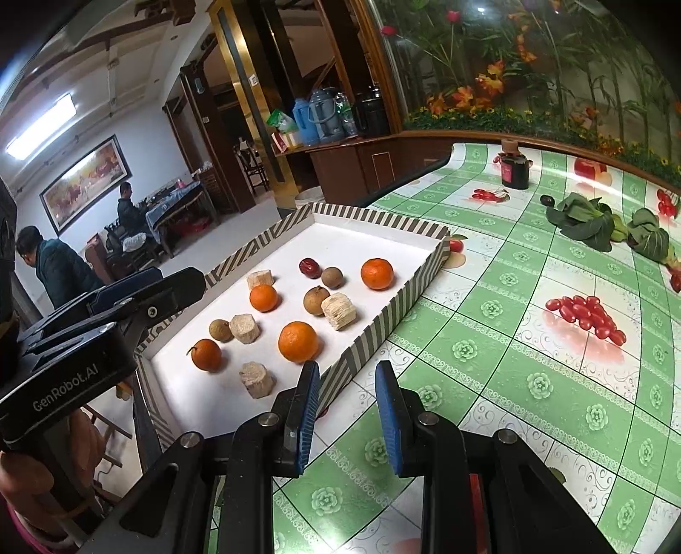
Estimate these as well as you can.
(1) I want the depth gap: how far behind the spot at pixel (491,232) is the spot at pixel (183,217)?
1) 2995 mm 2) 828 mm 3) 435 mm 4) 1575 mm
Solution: 1
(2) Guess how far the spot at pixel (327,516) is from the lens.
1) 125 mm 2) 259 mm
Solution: 1
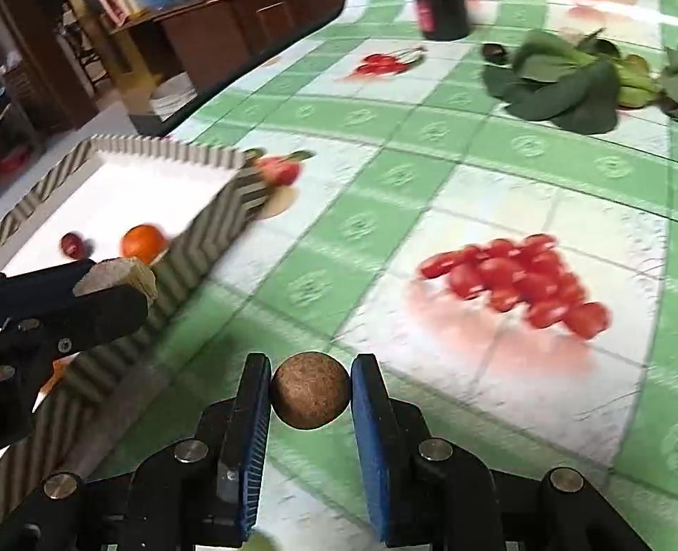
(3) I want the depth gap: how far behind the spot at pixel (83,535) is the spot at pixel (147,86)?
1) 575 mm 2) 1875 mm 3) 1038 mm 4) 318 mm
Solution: 2
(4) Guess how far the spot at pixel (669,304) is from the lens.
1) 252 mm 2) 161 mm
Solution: 2
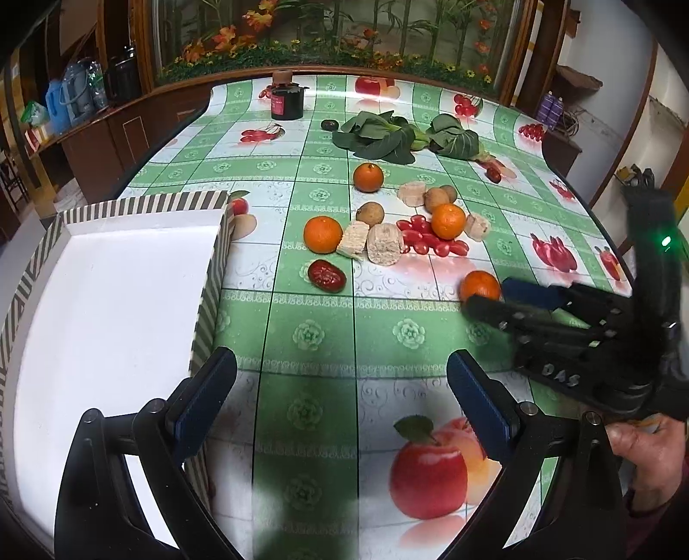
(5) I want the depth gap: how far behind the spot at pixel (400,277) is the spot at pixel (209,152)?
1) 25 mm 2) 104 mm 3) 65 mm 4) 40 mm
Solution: 2
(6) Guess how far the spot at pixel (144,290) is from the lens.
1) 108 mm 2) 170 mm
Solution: 2
